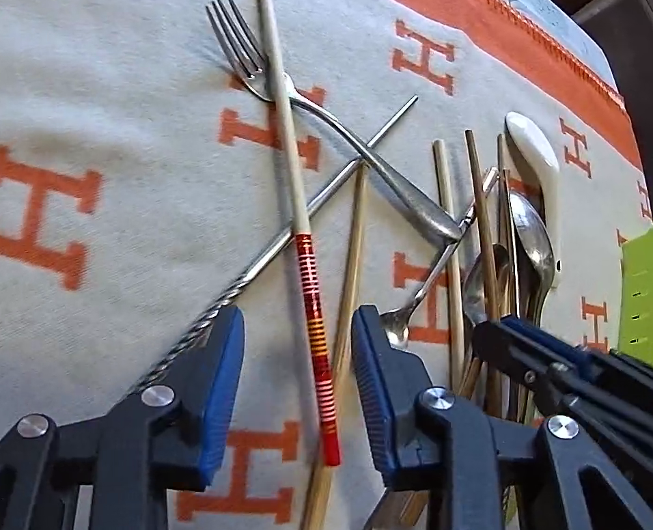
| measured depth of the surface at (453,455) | 68 mm |
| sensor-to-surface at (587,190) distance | 297 mm |
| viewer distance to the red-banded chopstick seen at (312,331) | 153 mm |
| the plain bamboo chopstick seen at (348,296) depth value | 173 mm |
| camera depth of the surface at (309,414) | 158 mm |
